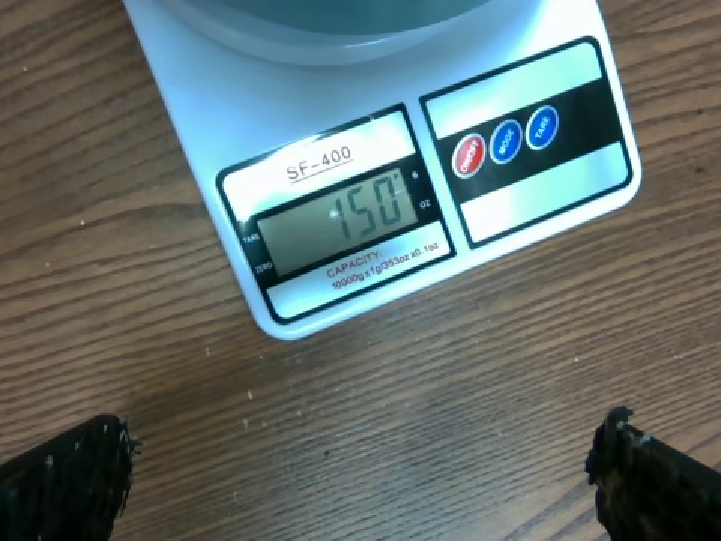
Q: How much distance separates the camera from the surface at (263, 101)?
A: 162 millimetres
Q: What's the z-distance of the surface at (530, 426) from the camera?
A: 195 millimetres
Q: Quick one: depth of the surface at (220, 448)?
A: 185 millimetres
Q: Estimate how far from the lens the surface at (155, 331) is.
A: 182 millimetres
